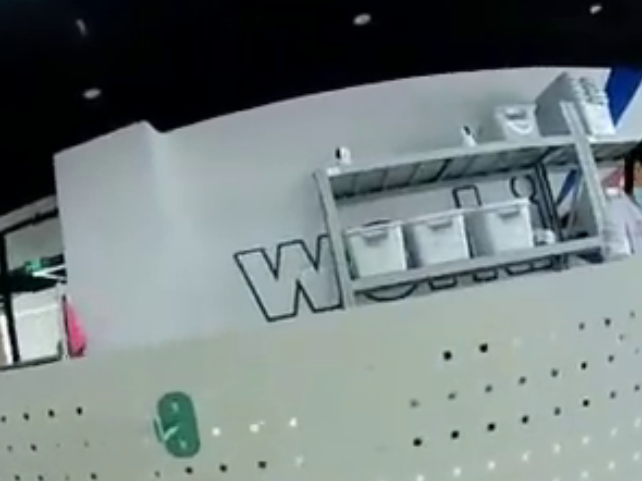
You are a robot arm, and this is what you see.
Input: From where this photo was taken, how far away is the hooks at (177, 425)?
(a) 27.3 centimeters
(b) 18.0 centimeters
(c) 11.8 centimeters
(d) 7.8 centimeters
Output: (a)
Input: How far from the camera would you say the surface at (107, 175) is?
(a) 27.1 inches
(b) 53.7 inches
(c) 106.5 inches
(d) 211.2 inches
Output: (c)
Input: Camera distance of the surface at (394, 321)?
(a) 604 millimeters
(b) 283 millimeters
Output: (b)
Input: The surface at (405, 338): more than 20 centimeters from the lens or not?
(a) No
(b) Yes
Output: (b)
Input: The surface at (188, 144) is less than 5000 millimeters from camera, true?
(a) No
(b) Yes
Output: (b)
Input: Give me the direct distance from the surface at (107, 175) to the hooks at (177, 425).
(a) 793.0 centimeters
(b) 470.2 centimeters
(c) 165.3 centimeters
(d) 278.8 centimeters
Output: (d)
